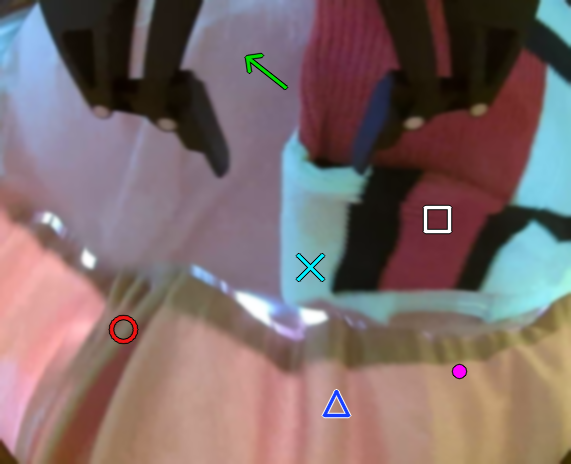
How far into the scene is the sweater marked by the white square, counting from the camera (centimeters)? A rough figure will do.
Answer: 18 centimeters
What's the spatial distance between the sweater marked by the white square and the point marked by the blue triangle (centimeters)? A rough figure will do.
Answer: 21 centimeters
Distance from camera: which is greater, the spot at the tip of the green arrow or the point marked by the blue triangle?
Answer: The point marked by the blue triangle
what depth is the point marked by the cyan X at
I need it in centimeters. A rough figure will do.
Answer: 25 centimeters
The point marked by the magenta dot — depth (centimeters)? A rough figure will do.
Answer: 21 centimeters
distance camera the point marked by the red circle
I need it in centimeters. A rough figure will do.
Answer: 22 centimeters
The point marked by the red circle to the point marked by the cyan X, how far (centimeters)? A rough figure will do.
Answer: 24 centimeters
